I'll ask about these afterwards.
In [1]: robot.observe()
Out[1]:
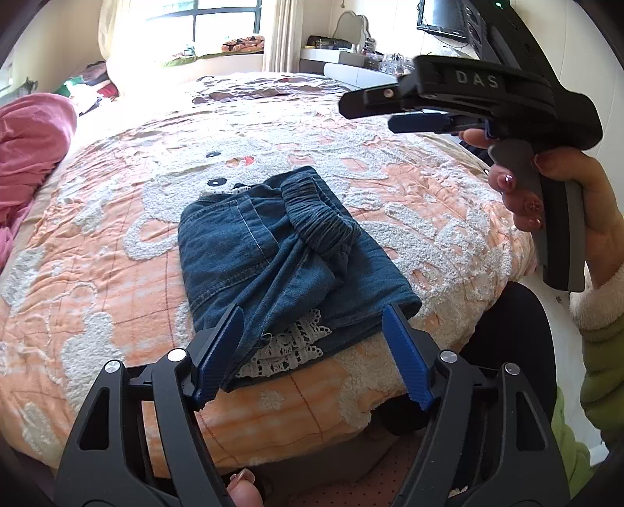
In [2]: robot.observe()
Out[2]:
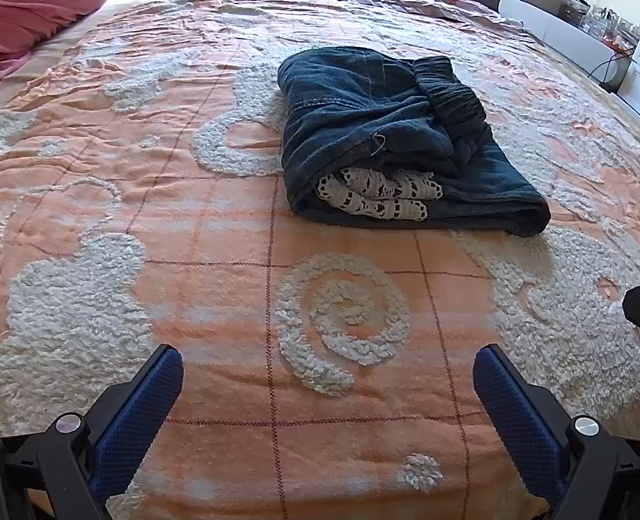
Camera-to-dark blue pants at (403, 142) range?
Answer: 7.4 inches
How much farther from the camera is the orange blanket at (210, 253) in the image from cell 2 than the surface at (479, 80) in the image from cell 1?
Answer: 4.4 inches
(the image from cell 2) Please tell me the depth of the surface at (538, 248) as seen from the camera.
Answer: 8.4 inches
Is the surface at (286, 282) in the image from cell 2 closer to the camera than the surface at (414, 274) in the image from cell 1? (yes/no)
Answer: yes
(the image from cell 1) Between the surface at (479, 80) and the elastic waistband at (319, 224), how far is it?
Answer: 5.7 inches
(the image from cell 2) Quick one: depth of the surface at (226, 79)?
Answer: 12.8 inches
